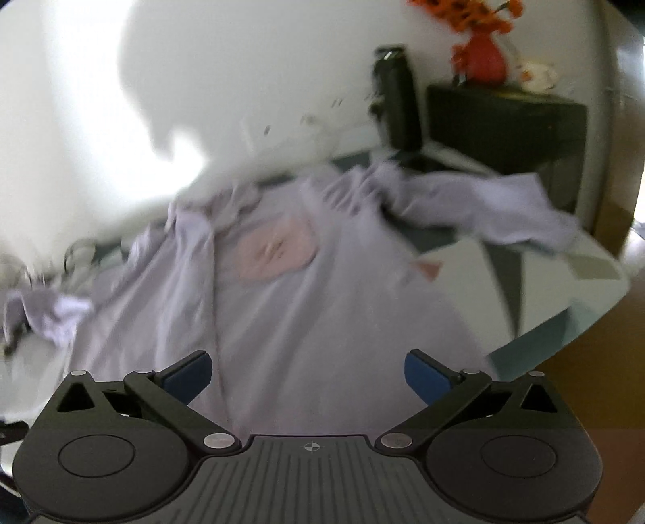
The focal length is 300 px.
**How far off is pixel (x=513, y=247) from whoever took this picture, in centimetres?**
Roughly 29.3 cm.

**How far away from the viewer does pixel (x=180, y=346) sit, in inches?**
It's 10.9 in away.

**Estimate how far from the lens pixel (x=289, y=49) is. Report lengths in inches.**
Roughly 19.8 in from the viewpoint.

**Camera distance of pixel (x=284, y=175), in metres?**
0.659 m from the camera.

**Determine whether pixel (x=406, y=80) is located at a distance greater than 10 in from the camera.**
Yep

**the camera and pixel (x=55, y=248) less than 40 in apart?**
Yep

